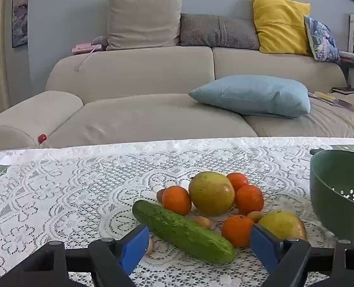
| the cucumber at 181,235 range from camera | 26 centimeters |
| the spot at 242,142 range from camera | 61 centimeters |
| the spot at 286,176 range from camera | 44 centimeters |
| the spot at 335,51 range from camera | 130 centimeters |
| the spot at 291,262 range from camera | 7 centimeters |
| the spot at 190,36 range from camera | 132 centimeters |
